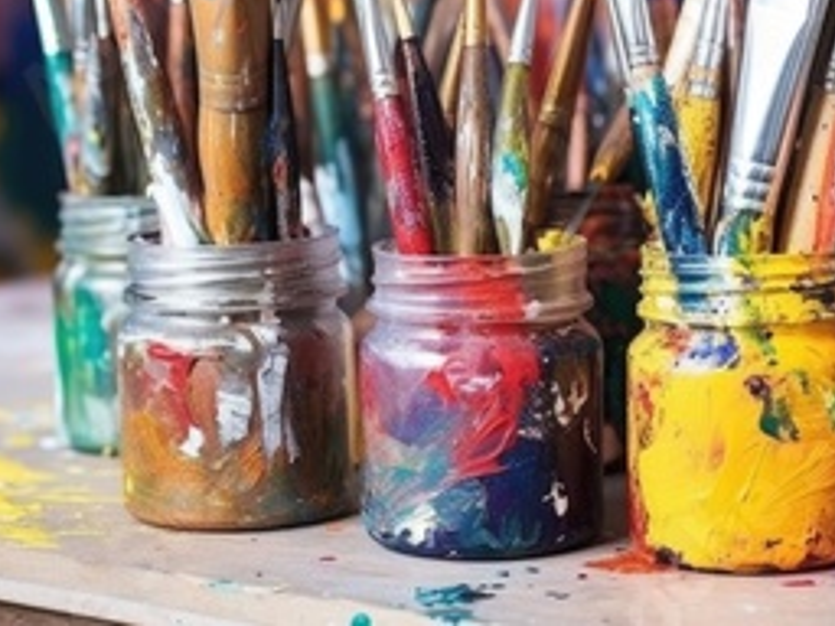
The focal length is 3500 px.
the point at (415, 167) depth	108.1 cm
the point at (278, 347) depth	110.2 cm
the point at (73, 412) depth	121.7 cm
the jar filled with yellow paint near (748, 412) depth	103.2 cm
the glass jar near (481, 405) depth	105.5 cm
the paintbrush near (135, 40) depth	111.5 cm
